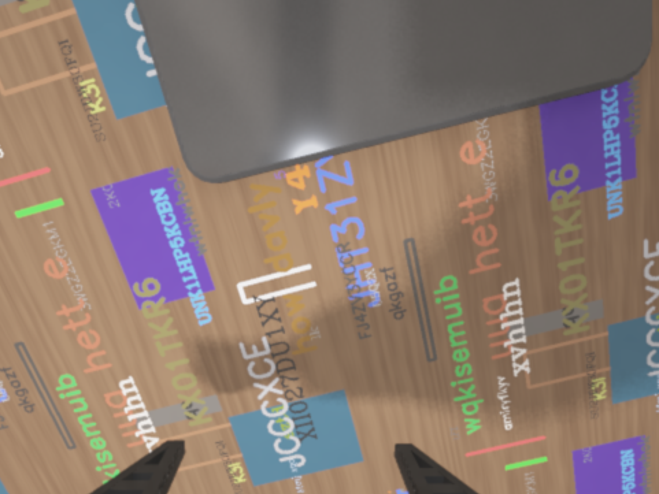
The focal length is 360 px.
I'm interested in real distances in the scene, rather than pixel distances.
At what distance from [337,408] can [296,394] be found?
18 millimetres

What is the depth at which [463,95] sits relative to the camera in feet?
0.398

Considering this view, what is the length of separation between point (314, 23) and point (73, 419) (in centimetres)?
17.4

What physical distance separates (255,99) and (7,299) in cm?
12.0

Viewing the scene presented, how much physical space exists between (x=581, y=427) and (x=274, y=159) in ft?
0.553

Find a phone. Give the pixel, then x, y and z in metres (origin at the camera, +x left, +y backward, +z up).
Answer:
[376, 43], at (-0.013, -0.116, 0.061)

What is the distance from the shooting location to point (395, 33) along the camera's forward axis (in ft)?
0.382

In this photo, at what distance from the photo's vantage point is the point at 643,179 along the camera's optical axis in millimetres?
139

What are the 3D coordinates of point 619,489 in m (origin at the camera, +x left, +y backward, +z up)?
(-0.130, -0.163, -0.110)

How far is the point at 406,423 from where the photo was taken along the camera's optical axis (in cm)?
14.9

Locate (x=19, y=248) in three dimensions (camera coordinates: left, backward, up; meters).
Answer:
(0.115, -0.124, -0.001)

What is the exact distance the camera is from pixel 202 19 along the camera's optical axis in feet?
0.364

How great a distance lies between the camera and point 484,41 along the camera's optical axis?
11.9 cm

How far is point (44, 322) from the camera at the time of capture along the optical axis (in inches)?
5.09

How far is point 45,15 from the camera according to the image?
0.114 m
